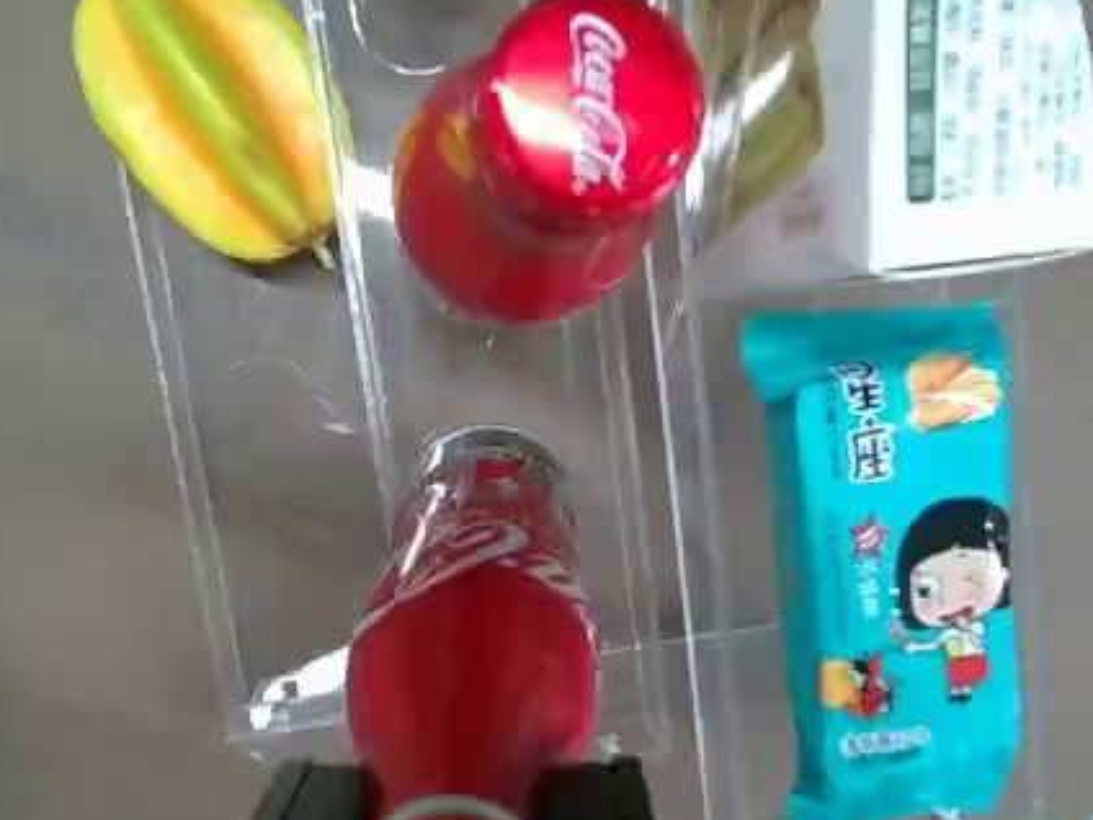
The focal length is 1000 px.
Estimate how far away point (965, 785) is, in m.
0.230
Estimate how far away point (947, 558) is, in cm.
21.5
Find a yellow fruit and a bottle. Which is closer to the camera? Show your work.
Yellow fruit: pixel (199, 78), depth ≈ 29.7 cm
Bottle: pixel (545, 150), depth ≈ 12.4 cm
Depths: 12.4 < 29.7
Closer to the camera: bottle
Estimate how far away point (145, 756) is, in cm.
39.2
